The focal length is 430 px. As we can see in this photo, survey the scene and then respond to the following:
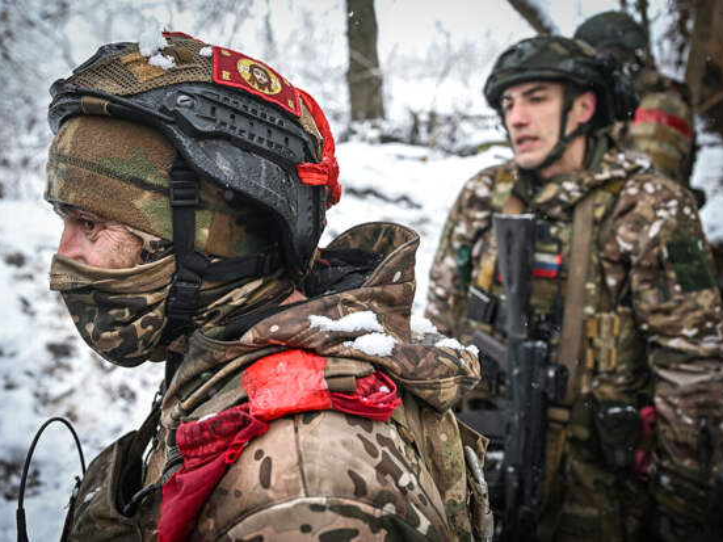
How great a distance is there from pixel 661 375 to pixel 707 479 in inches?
23.3

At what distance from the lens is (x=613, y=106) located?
3.13m

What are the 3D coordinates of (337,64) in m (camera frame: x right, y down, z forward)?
(-0.14, -1.18, 2.48)

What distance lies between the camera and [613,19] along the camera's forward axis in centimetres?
461

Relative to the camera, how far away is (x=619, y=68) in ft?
10.2

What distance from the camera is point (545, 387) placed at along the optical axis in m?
2.81

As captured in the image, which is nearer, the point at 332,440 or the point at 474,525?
the point at 332,440

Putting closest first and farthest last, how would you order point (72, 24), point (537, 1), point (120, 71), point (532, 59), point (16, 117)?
point (120, 71), point (72, 24), point (532, 59), point (537, 1), point (16, 117)

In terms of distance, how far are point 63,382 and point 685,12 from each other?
10886mm

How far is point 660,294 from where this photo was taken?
2.56 meters

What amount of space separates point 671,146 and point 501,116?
222 centimetres

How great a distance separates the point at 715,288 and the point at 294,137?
8.37ft

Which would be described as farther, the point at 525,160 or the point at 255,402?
the point at 525,160

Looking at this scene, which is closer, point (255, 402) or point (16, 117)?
point (255, 402)

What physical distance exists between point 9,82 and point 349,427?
36.1 feet

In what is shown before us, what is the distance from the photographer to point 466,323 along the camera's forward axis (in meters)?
3.36

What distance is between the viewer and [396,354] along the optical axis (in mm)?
1116

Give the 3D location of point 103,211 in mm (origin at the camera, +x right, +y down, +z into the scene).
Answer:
(-733, -167, 1225)

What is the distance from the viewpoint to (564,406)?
2.90 metres

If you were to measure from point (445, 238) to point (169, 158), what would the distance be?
2624mm

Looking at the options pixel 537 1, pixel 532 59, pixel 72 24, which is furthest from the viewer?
pixel 537 1

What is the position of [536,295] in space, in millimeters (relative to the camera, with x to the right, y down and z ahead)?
(1203, 172, 2994)

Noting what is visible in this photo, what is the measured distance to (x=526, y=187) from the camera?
3.22 meters
